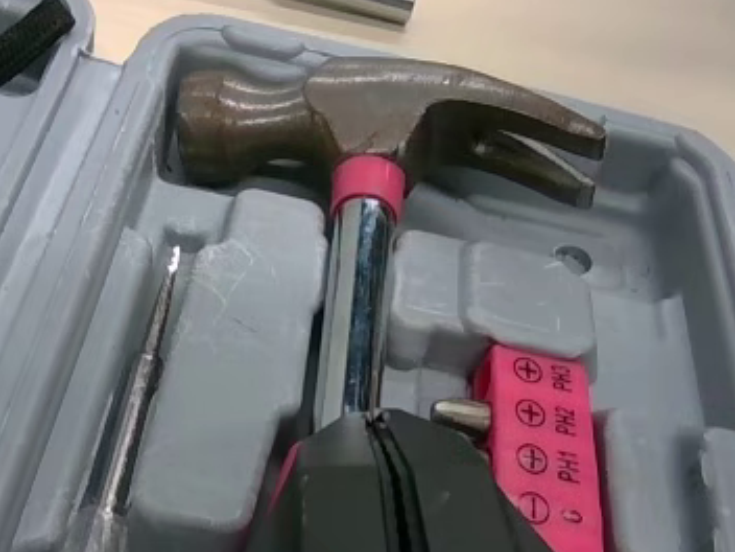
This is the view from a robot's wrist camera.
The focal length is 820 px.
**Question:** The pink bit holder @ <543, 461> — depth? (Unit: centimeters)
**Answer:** 11.6 centimeters

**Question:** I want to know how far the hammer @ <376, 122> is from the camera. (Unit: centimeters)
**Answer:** 14.6 centimeters

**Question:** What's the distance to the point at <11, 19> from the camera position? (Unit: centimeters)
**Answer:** 15.7 centimeters

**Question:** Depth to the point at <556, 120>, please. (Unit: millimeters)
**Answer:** 147 millimeters

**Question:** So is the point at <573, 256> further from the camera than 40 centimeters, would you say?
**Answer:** no

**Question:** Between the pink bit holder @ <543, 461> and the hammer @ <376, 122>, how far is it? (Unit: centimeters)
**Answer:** 6.5 centimeters

